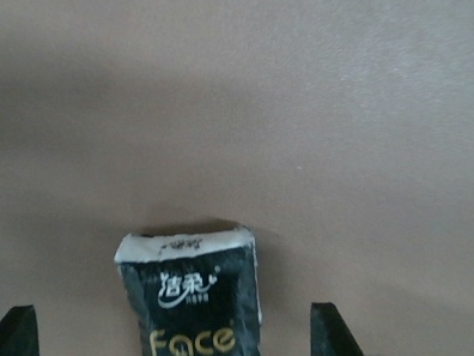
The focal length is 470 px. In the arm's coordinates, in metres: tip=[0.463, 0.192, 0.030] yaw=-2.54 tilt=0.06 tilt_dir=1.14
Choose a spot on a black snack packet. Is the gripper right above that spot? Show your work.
Black snack packet: at (196, 329)
Going straight down, the gripper lands at: (174, 313)
Offset right in the image: about 0.008 m
Offset up in the image: about -0.003 m
Image right, in the arm's axes = (cos(yaw), sin(yaw)) = (cos(-2.54), sin(-2.54)) = (-0.824, -0.566)
Image up, in the arm's axes = (-sin(yaw), cos(yaw)) = (0.566, -0.824)
Move = offset right * image right + offset up * image up = 0.008 * (-0.824, -0.566) + (-0.003) * (0.566, -0.824) = (-0.008, -0.002) m
New position = tip + move = (0.463, 0.192) + (-0.008, -0.002) = (0.455, 0.190) m
Length of the move = sqrt((-0.008)^2 + (-0.002)^2) = 0.008 m
Lined up (within 0.02 m)? 0.008 < 0.02, so yes
